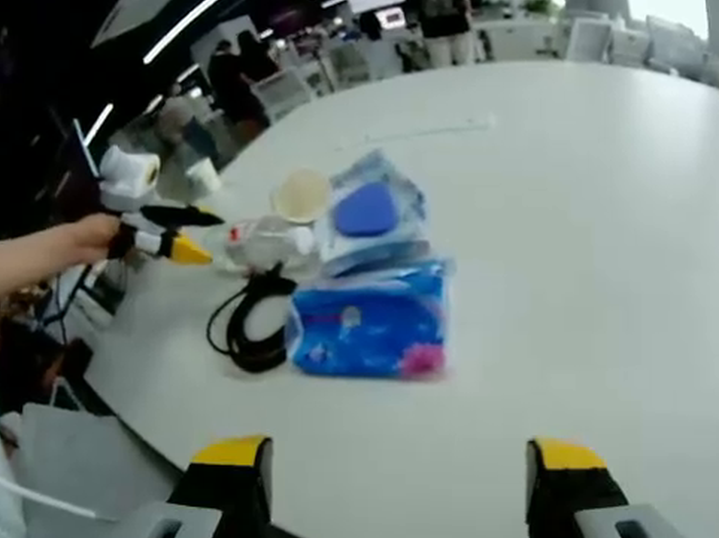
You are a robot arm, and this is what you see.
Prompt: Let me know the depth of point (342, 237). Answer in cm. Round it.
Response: 35

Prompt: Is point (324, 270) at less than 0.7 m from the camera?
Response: Yes

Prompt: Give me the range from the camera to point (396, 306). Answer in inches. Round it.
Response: 10

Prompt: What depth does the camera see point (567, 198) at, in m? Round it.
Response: 0.28

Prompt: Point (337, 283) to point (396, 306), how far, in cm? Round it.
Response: 8

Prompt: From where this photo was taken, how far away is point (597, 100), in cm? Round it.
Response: 44

